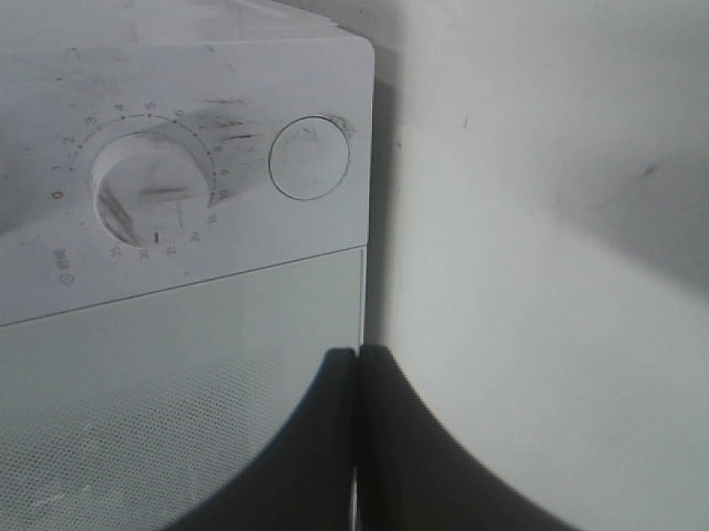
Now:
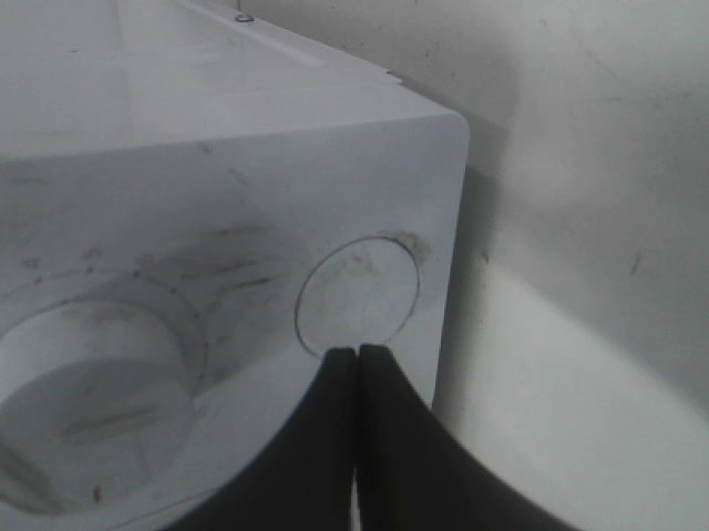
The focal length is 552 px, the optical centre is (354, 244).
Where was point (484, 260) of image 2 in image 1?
[399, 147]
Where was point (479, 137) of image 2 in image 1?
[391, 63]
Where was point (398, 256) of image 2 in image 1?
[333, 130]
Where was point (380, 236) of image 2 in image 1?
[320, 115]
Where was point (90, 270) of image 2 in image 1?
[151, 115]
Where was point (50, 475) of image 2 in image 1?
[131, 219]
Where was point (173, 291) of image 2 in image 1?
[195, 135]
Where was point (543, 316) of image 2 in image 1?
[428, 173]
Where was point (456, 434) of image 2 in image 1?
[391, 279]
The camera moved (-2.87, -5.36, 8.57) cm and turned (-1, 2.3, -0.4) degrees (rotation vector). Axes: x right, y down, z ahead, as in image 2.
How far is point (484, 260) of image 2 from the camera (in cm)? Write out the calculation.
Same point in image 1: (399, 147)
Lens distortion: small
With the camera's turn undone = (399, 147) rotated by (1, -2.3, 0.4) degrees = (378, 138)
Shift in y = 138 - 260 = -122 px
Pixels from centre = 138 - 244 = -106 px
Depth = (focal length * move down - pixels from centre * move ahead) / shift = (552 * (-5.36) - (-106) * 8.57) / (-122) = (-2958.72 - (-908.42)) / (-122) = -2050.3 / (-122) = 16.8 cm
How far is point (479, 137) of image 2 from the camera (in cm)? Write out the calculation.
Same point in image 1: (391, 63)
Lens distortion: small
With the camera's turn undone = (391, 63) rotated by (1, -2.3, 0.4) degrees = (370, 53)
Shift in x = 370 - 479 = -109 px
Pixels from centre = 370 - 354 = 16 px
Depth = (focal length * move right - pixels from centre * move ahead) / shift = (552 * (-2.87) - 16 * 8.57) / (-109) = (-1584.24 - 137.12) / (-109) = -1721.36 / (-109) = 15.8 cm
